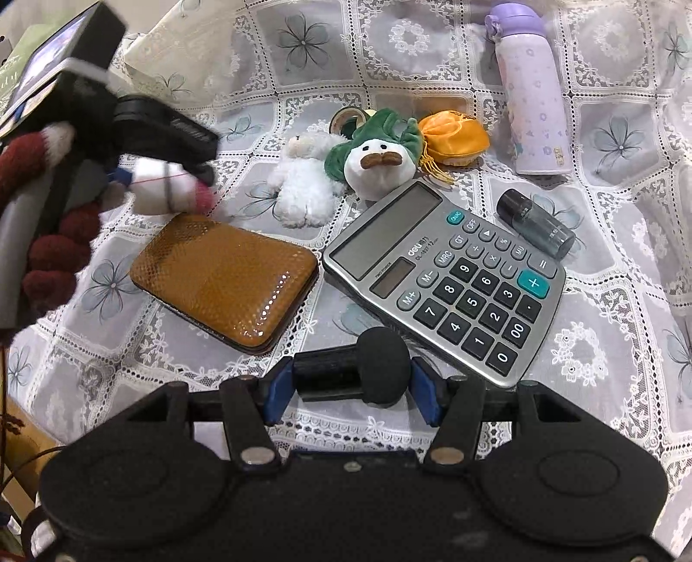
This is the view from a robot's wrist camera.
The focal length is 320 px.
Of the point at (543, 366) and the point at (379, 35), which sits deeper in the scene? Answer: The point at (379, 35)
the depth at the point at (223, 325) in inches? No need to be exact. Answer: About 7 inches
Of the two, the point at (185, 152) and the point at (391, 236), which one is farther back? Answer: The point at (391, 236)
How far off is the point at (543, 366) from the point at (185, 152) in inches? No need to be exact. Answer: About 10 inches
